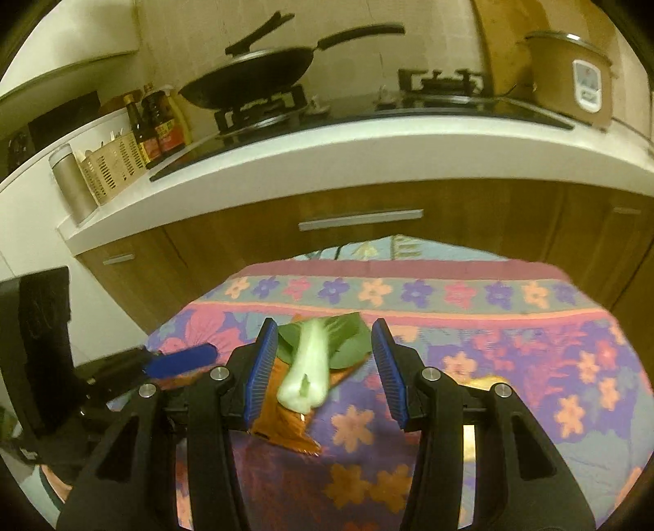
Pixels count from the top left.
**Determine whether point x=350, y=446 is positioned at a distance of less than 0.074 meters from the camera.**
no

**Determine whether point x=289, y=255 is positioned at a distance of less than 0.2 meters from the camera.**
no

**Determine whether point x=543, y=247 is positioned at a distance of less than 0.2 meters from the camera.**
no

**Determine whether point x=267, y=138 is positioned at a distance of less than 0.7 meters from the camera.**
yes

**Determine whether point x=358, y=128 is positioned at a distance of less than 0.1 meters from the camera.**
no

